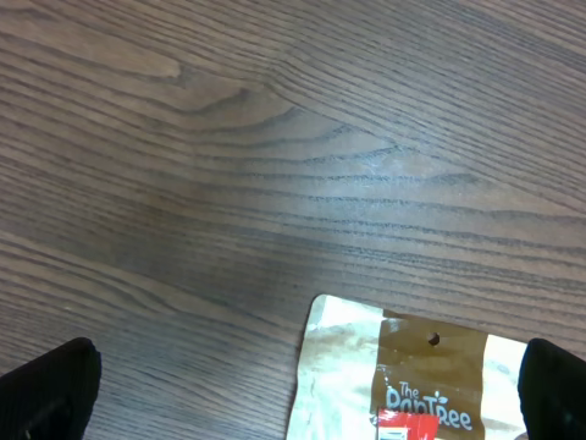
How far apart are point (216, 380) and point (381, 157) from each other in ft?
0.556

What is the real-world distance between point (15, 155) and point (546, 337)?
1.132ft

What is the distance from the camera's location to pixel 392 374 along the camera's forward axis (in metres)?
0.244

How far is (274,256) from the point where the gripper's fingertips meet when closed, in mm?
146

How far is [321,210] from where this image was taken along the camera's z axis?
24.0 cm

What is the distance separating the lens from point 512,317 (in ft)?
0.823

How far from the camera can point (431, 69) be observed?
0.238 meters

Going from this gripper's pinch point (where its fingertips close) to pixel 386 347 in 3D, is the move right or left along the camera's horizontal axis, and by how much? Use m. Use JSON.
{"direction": "right", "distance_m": 0.056}

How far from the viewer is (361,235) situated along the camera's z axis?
24.2 centimetres

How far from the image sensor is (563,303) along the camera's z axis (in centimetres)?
25.2

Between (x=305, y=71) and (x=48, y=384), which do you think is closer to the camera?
(x=48, y=384)

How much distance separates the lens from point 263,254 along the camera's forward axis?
23.9 centimetres

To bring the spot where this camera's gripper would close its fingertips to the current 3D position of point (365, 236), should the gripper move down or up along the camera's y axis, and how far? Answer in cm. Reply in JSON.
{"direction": "up", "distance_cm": 2.4}

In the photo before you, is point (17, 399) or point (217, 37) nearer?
point (17, 399)

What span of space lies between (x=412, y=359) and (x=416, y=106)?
0.156 meters

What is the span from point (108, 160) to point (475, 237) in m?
0.227

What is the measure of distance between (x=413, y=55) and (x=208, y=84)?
124mm

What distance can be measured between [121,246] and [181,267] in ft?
0.120

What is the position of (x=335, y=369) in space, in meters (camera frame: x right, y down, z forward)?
(0.026, 0.092, 0.243)

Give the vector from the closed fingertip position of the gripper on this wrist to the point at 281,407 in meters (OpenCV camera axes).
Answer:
(-0.009, 0.083, 0.151)

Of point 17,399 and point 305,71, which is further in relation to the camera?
point 305,71

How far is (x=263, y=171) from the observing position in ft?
0.776

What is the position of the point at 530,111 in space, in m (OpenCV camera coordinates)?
(0.149, -0.068, 0.243)

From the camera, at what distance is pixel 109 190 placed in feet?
0.764

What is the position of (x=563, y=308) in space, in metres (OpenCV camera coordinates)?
(0.178, 0.058, 0.252)
